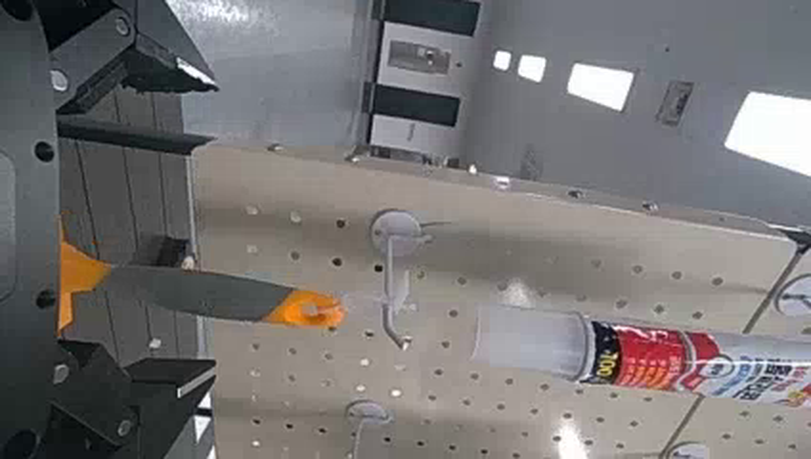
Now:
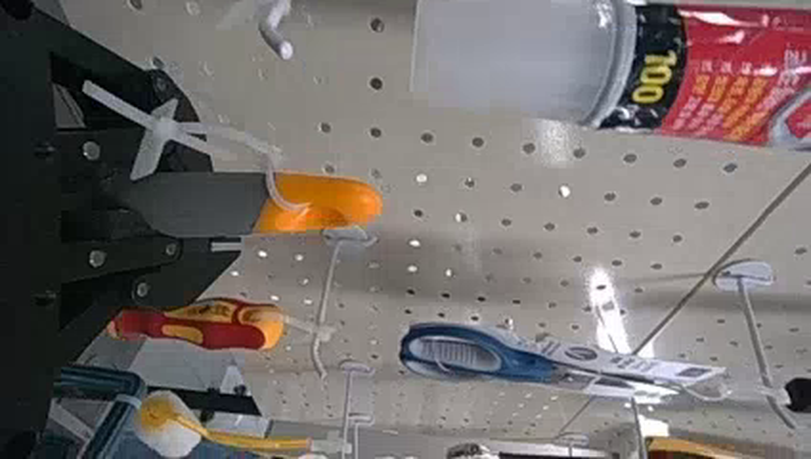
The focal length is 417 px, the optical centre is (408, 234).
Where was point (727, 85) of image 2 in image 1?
[645, 370]
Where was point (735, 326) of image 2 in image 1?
out of view
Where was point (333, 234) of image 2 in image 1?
[357, 412]
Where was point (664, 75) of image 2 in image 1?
[611, 364]
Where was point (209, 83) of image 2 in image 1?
hidden
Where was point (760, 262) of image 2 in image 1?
[699, 445]
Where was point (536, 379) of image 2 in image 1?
out of view
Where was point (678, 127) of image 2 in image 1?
[622, 384]
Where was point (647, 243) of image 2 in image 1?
[611, 427]
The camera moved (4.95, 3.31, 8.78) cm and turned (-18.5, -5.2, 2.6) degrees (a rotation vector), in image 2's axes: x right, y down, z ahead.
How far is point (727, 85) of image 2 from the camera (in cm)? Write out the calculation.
Match in image 1: (645, 370)
Lens distortion: small
Without the rotation = (645, 370) rotated by (18.5, 5.2, -2.6) degrees = (688, 223)
Disparity in y = 223 - 85 = 138 px
Pixels from centre = 223 - 234 = -11 px
Depth = (focal length × move down - pixels from centre × move ahead) / disparity = (417 × 3.31 - (-11) × 8.78) / 138 = (1380.27 - (-96.58)) / 138 = 1476.85 / 138 = 10.7 cm
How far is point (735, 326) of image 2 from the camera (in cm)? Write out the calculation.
Match in image 1: out of view, so can't triangulate
Estimated depth ≈ 33.9 cm
